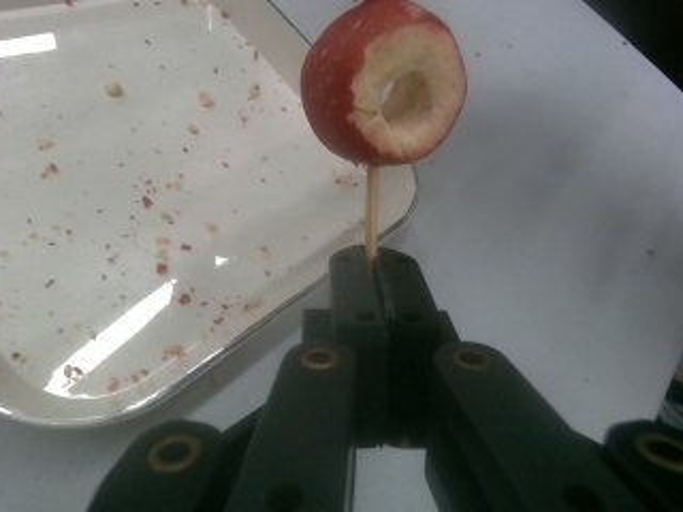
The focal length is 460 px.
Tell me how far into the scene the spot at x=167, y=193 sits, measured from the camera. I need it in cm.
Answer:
14.3 cm.
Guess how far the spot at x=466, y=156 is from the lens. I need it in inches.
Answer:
Somewhere near 8.7 in.
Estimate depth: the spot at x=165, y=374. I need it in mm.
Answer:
Looks like 119 mm.
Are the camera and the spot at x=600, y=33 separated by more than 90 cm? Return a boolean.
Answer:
False
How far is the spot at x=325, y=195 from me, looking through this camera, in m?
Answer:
Its depth is about 0.171 m.
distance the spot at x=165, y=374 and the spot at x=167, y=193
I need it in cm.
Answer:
I get 5.7 cm.
